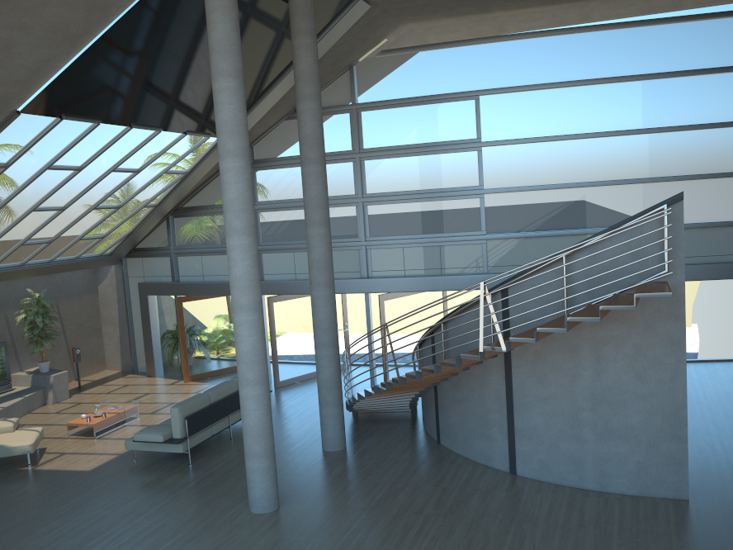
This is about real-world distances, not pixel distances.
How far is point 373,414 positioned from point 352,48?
22.4 feet

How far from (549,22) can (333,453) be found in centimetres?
949

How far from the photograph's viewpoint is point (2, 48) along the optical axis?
835cm

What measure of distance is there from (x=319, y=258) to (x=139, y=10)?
4.11 meters

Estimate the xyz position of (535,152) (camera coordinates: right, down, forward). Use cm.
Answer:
(319, -231, 1383)

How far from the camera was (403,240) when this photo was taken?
14646 millimetres

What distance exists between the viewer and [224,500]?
958cm

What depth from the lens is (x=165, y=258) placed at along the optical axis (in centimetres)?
1727

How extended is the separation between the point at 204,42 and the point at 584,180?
7290mm

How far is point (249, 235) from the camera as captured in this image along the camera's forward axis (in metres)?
8.82

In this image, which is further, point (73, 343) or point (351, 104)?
point (73, 343)

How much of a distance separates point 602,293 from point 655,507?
2569mm

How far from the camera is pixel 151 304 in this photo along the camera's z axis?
17.4 meters

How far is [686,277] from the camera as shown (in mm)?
13284

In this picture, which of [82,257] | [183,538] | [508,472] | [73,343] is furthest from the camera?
[73,343]

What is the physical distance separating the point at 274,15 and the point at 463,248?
5.79 metres

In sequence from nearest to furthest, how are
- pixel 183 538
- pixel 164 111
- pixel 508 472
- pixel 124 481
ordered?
pixel 183 538
pixel 508 472
pixel 124 481
pixel 164 111

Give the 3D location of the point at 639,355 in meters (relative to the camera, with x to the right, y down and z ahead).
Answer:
(3.24, 0.95, 8.63)

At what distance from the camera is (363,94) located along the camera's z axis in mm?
14652

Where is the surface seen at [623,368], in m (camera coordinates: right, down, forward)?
(3.08, 1.12, 8.72)

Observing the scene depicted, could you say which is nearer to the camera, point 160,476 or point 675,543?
point 675,543

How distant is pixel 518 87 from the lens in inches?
541

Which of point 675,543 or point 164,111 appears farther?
point 164,111
